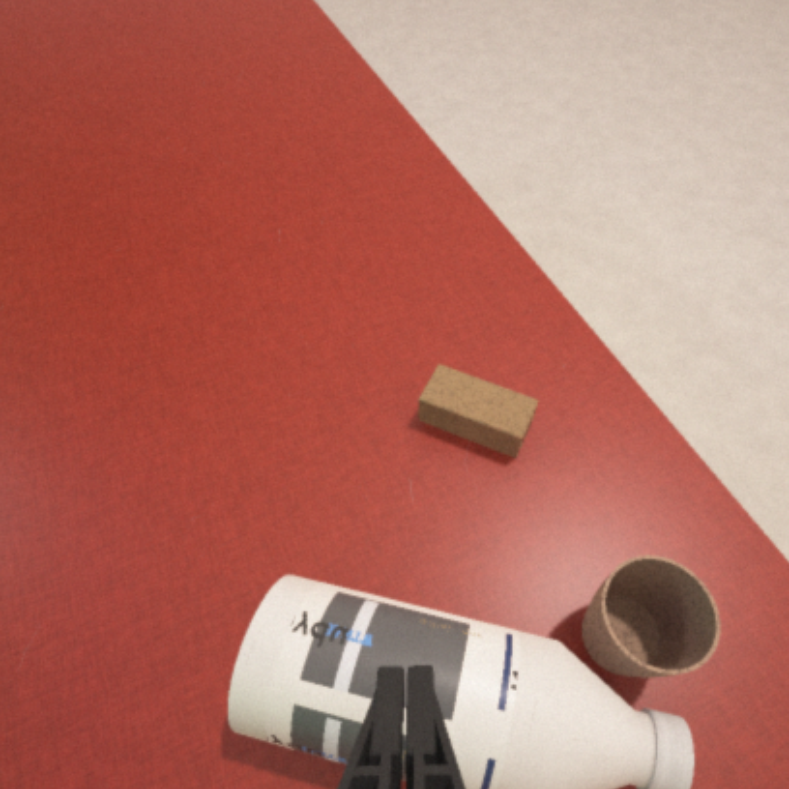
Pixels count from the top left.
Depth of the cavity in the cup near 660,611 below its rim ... 4.8 centimeters
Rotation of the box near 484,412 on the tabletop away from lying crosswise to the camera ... 27 deg
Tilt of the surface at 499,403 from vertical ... 90 deg
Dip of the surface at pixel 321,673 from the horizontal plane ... 10 deg
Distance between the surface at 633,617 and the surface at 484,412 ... 13.0 centimeters
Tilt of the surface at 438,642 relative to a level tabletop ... 29 deg
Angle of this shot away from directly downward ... 36 deg
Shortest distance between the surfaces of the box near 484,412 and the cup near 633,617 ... 8.6 centimeters
